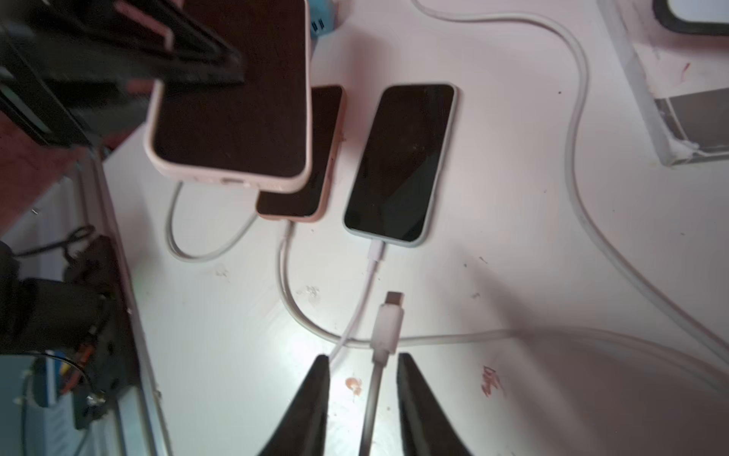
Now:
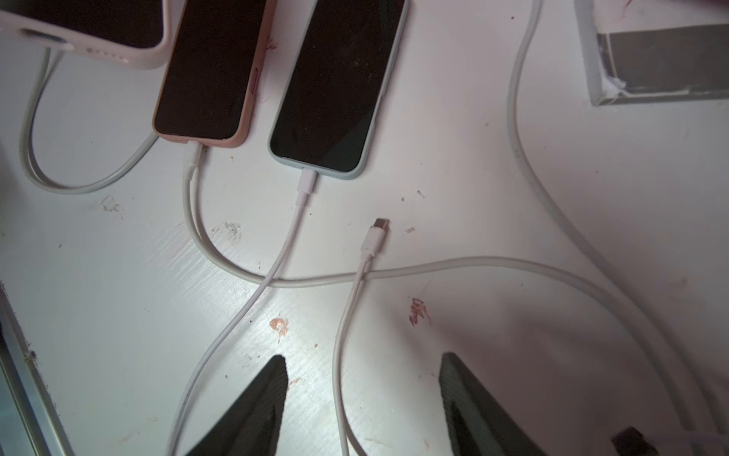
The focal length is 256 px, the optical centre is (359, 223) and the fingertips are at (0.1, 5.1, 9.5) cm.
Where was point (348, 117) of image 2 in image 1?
[410, 194]
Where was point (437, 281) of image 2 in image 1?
[509, 349]
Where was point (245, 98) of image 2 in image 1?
[323, 183]
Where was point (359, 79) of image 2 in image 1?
[418, 161]
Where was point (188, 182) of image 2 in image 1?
[279, 252]
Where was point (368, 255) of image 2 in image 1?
[435, 319]
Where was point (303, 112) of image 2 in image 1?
[371, 191]
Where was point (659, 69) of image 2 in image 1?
out of view
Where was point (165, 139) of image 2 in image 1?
[263, 218]
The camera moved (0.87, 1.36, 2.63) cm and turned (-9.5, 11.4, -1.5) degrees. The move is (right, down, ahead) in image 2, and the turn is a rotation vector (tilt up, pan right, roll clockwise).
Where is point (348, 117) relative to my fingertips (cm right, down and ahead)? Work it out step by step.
In image 1: (410, 194)
Lens distortion: small, but non-square pixels can throw off triangulation
Depth by eye ≈ 18.5 cm
Right of the camera ≈ -0.8 cm
Down from the camera ≈ -7.1 cm
Offset = (right, down, depth) - fingertips = (-0.8, -7.1, 18.5) - (0.1, 5.1, 9.5) = (-0.9, -12.2, 9.0) cm
Would closing now pinch that exact spot? no
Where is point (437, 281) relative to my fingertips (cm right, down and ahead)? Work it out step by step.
In image 1: (509, 349)
Lens distortion: small, but non-square pixels can throw off triangulation
Depth by eye ≈ 16.7 cm
Right of the camera ≈ 5.1 cm
Down from the camera ≈ 3.5 cm
Offset = (right, down, depth) - fingertips = (5.1, 3.5, 16.7) - (0.1, 5.1, 9.5) = (5.0, -1.6, 7.2) cm
Would closing now pinch that exact spot? no
